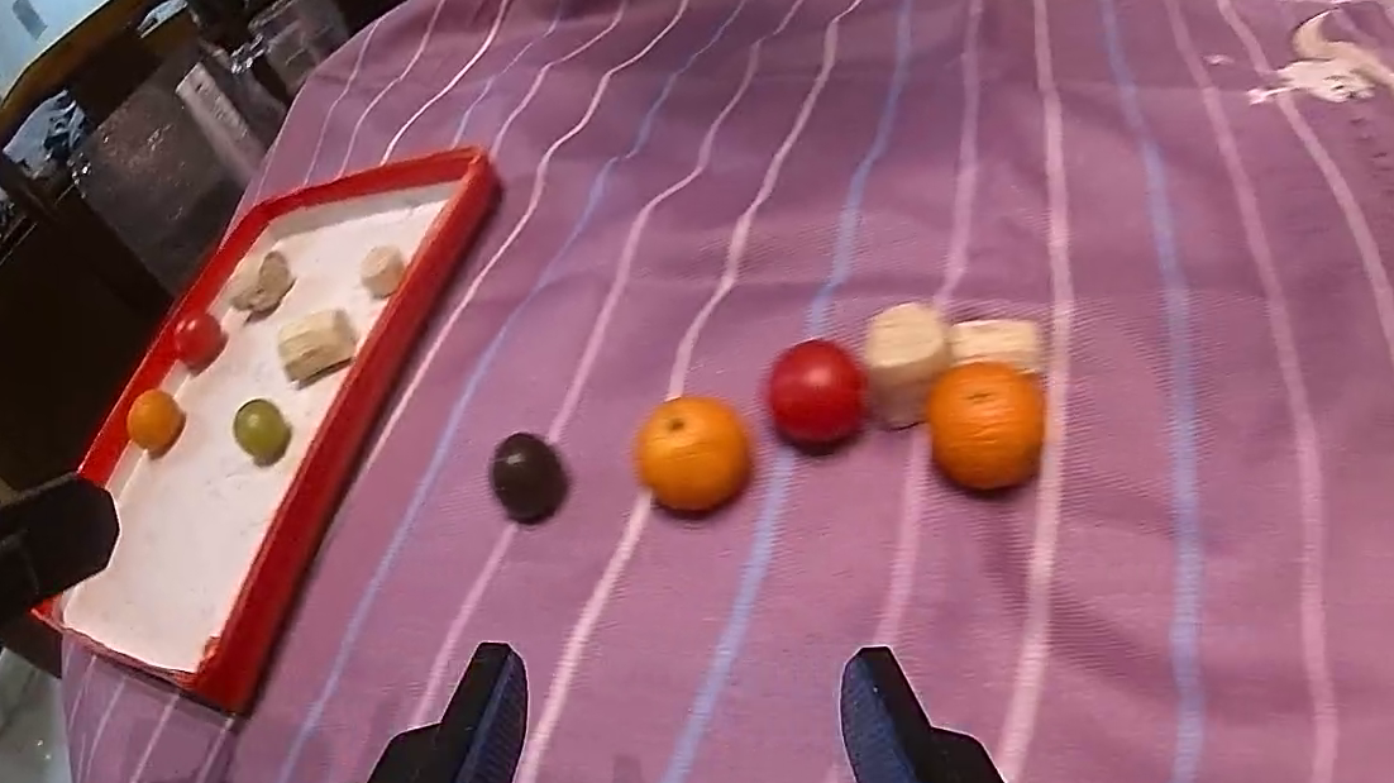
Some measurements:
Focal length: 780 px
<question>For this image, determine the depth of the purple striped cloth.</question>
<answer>0.162 m</answer>
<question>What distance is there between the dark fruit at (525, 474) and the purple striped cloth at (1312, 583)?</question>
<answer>0.244 m</answer>
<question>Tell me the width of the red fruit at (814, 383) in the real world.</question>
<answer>0.030 m</answer>
